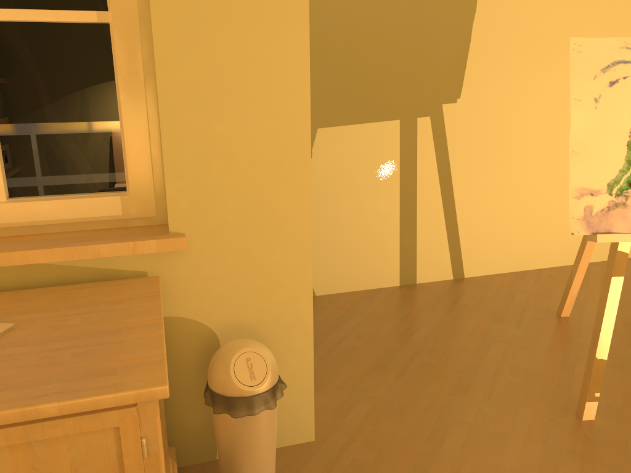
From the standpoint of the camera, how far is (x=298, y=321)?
190 centimetres

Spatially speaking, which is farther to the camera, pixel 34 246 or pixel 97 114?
pixel 97 114

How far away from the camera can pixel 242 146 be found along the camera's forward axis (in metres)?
1.69

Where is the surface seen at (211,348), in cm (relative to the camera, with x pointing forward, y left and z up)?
(183, 35, -37)

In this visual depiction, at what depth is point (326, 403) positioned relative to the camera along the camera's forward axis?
7.47 feet

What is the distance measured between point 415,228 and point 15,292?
8.19 feet

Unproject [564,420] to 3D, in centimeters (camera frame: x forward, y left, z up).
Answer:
(214, -98, -72)

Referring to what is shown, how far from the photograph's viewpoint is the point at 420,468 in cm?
189

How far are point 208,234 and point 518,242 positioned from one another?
2.71 meters

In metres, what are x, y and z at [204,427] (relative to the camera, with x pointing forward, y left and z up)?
(1.89, 0.39, -0.66)

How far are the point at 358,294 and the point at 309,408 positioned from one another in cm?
152

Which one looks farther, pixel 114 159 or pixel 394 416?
pixel 394 416

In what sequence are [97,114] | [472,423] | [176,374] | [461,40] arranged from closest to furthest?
[97,114], [176,374], [472,423], [461,40]

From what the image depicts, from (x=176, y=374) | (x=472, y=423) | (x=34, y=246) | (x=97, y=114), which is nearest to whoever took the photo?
(x=34, y=246)

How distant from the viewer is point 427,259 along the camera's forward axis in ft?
11.9

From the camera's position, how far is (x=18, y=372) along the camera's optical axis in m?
1.12

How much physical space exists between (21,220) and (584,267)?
2637 mm

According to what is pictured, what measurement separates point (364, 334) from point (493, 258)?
1351 mm

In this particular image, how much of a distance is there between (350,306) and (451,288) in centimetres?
73

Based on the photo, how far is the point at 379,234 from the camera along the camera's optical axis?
347 cm

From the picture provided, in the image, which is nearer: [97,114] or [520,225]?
[97,114]

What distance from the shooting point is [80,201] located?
171 cm

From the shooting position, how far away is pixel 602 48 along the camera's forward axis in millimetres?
1994
